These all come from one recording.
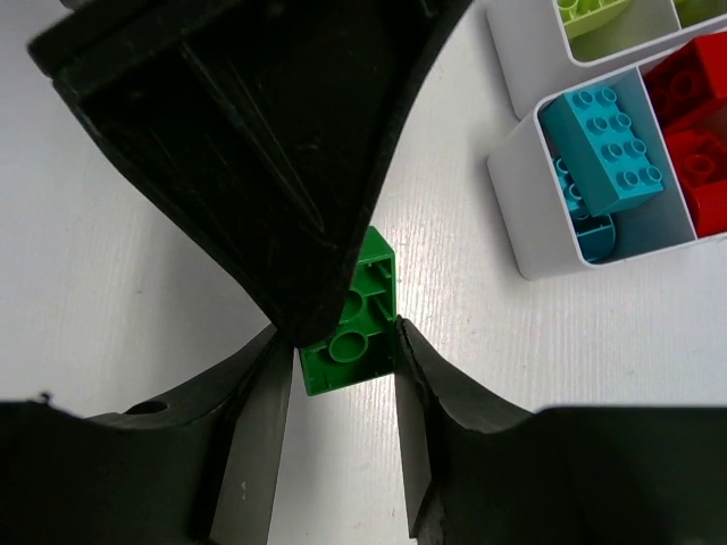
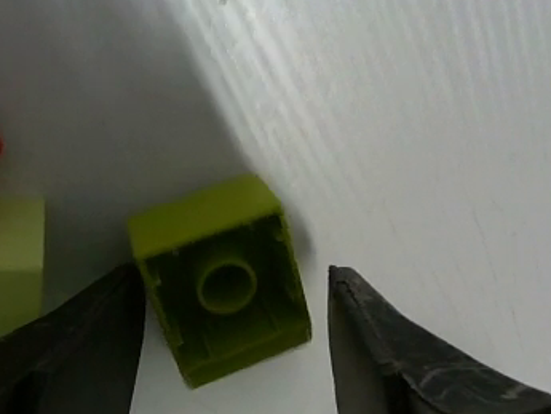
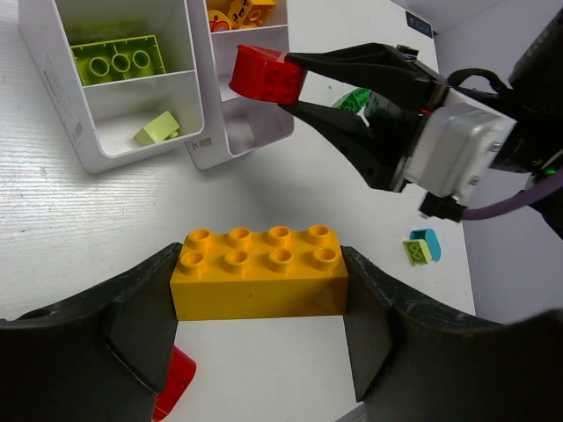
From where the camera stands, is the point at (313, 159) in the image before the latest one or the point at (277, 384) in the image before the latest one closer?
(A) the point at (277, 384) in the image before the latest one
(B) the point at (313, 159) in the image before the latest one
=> (B)
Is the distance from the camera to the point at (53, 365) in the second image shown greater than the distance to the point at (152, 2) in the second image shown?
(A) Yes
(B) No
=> (B)
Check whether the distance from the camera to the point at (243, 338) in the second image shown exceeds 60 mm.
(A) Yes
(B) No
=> (A)
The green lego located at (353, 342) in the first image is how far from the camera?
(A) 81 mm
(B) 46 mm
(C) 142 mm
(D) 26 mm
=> (C)
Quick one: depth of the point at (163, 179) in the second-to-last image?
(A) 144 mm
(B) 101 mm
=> (A)
